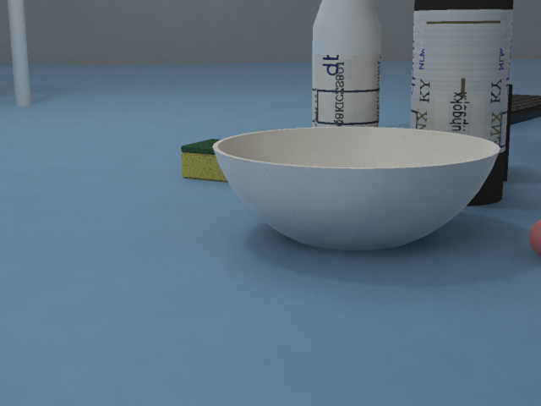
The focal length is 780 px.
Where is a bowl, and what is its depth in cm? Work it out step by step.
Location: (355, 193)
Endpoints: (232, 189), (479, 189)
Apparent size = 479 − 232 = 247 px
Actual size ≈ 15.3 cm
Depth = focal length × actual size / apparent size = 780 × 15.3 / 247 = 48.3 cm
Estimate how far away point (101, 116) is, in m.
1.28
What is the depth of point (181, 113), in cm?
130.7
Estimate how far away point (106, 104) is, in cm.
148.1
